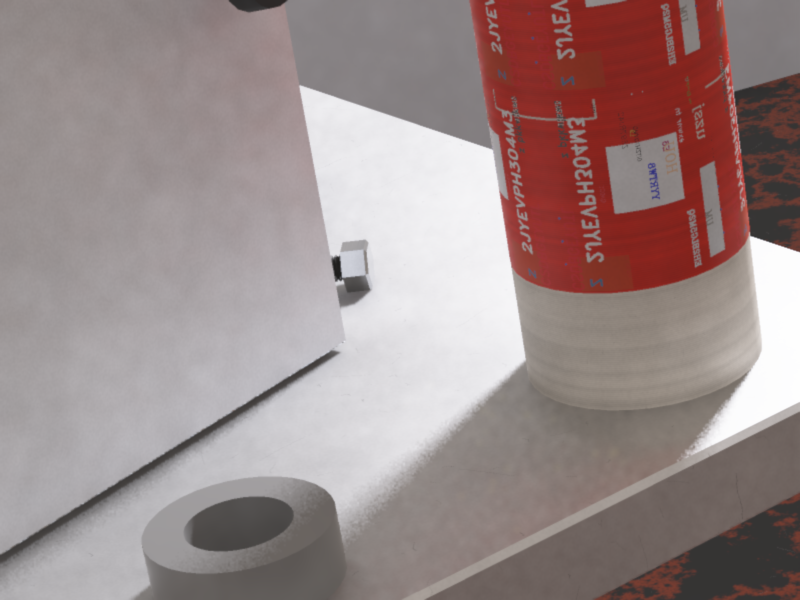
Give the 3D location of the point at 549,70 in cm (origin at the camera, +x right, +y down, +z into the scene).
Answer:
(4.4, -6.8, 84.0)

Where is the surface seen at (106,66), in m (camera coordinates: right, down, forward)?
(-0.088, -0.070, 0.855)

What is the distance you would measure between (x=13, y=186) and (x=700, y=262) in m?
0.208

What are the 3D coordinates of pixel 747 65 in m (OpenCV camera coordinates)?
(0.464, -0.313, 3.794)

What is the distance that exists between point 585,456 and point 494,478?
1.12 inches

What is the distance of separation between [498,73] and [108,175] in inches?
4.80

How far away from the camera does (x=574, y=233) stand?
2.823ft

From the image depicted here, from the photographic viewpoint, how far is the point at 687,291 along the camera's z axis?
0.867m

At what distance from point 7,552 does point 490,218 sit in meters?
0.260

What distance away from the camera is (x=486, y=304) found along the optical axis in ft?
3.188

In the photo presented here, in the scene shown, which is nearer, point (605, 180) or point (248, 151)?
point (605, 180)

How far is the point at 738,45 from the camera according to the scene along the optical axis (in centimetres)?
378.0

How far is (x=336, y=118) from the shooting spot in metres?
1.168

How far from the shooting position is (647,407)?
0.880 metres

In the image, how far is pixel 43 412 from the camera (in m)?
0.857

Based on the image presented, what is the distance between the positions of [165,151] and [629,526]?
0.184 m

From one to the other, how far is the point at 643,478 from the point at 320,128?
0.359 metres

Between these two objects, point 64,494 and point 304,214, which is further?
point 304,214

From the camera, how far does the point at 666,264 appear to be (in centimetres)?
86.2

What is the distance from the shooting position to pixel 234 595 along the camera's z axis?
0.789 m
